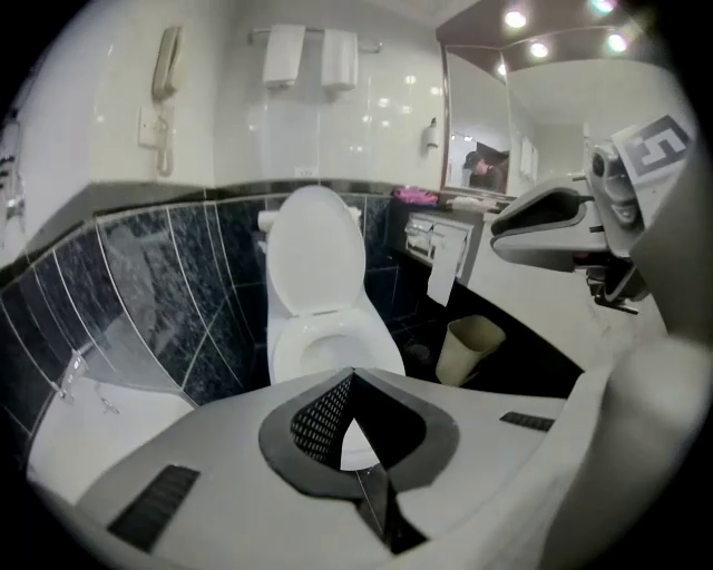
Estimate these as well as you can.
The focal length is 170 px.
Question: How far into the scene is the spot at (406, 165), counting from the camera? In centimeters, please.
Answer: Somewhere near 75.5 cm.

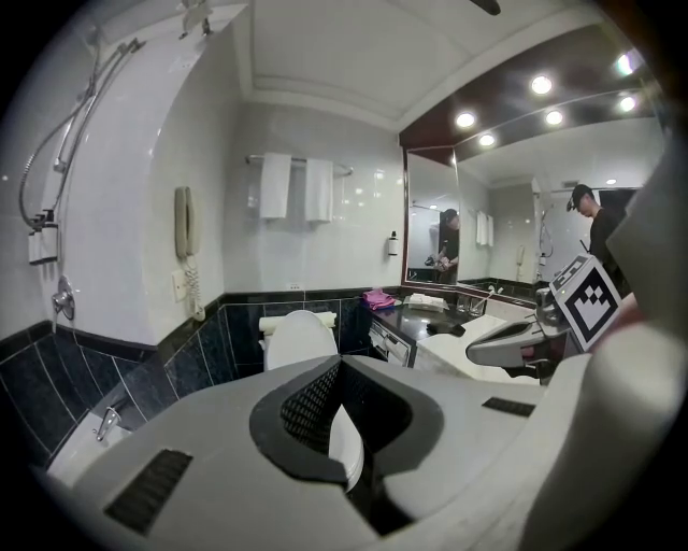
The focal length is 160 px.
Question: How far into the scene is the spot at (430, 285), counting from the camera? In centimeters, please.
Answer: Somewhere near 107.5 cm.

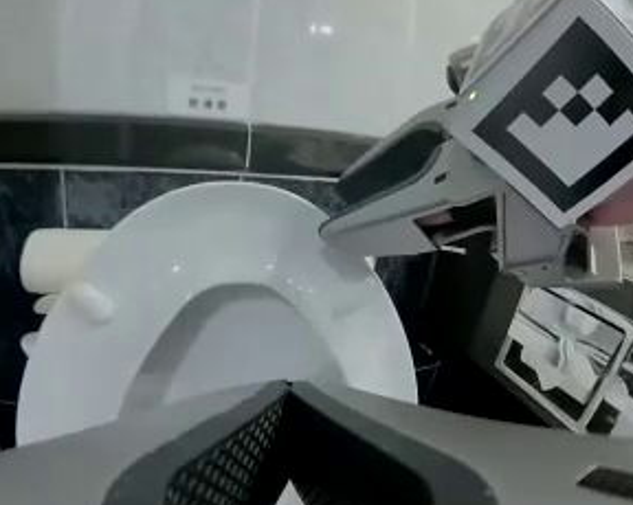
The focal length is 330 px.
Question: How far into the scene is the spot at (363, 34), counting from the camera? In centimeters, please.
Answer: Somewhere near 40.6 cm.

